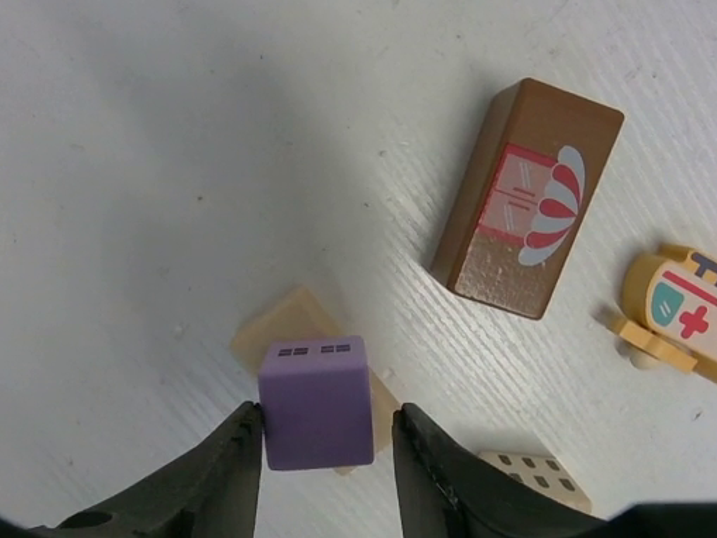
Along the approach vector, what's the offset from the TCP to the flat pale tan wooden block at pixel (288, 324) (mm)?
approximately 36 mm

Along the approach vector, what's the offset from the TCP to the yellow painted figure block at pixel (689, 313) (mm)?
approximately 36 mm

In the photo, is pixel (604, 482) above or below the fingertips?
below

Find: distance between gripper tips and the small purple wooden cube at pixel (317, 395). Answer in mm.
approximately 6 mm

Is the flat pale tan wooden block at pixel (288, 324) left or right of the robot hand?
left

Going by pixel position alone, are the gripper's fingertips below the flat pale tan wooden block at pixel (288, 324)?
yes

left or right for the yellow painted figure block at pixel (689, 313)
right

